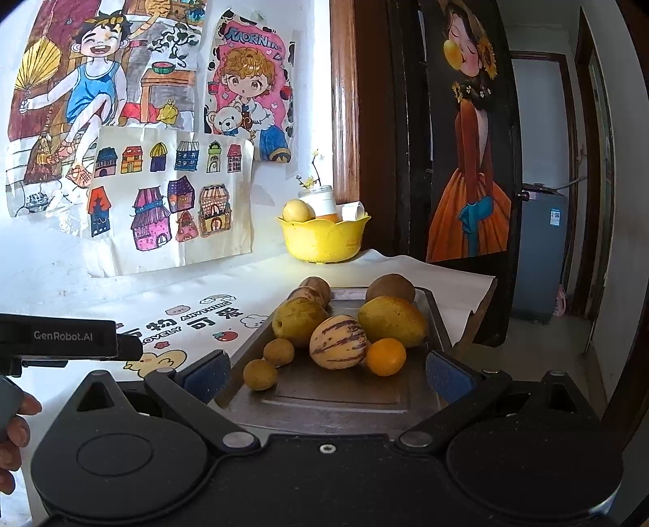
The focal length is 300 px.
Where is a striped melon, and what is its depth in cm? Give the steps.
Position in the image: (338, 342)
Edge pixels: (314, 361), (362, 327)
Size in the image = sqrt((362 - 314)^2 + (361 - 327)^2) = 59 px
Physical size: about 5.1 cm
Depth = focal length * physical size / size in the image = 300 * 5.1 / 59 = 25.9 cm
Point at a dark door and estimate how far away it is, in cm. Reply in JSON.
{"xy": [470, 142], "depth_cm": 98.0}
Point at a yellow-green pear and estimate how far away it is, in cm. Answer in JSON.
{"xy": [297, 320], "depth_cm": 28.7}
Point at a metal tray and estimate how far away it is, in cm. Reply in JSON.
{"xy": [333, 397], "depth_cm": 23.1}
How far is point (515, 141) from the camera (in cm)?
113.2
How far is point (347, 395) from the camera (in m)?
0.232
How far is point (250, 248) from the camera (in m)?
0.664
